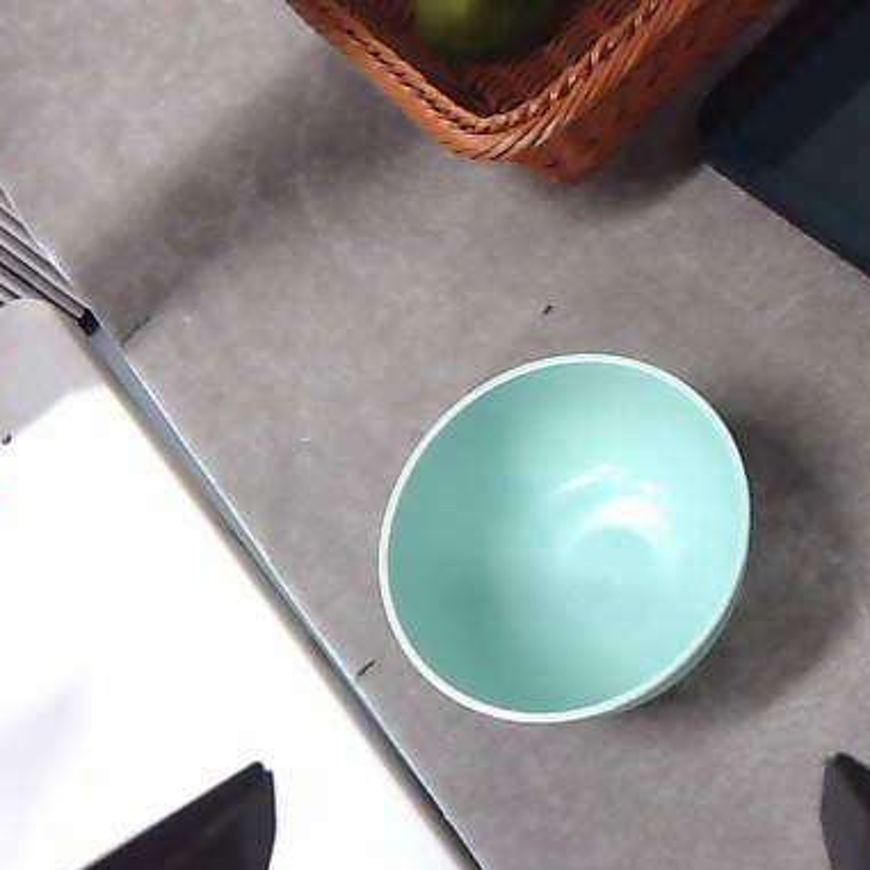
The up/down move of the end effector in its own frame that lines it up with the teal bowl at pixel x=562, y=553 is 6 centimetres down.
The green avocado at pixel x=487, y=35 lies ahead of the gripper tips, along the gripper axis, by 39 centimetres.
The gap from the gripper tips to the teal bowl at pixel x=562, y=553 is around 25 centimetres.
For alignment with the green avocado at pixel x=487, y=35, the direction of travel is left.
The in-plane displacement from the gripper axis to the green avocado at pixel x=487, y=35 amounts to 3 centimetres left and 12 centimetres up.
